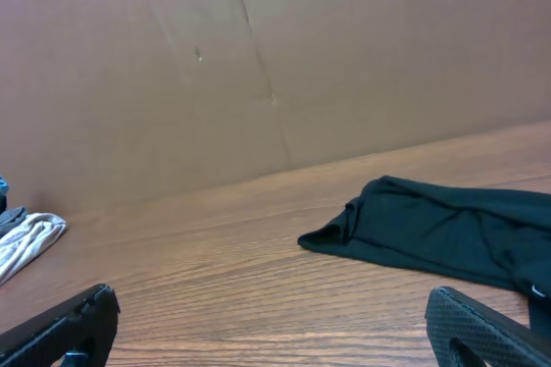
[request] Relative to the TCP, is the black garment at pixel <504, 239> off to the right?
[reply] yes
[request] how far forward along the gripper's pointing direction is the black garment at pixel <504, 239> relative to the finger tips
I need it in inches.
[reply] approx. 8 inches
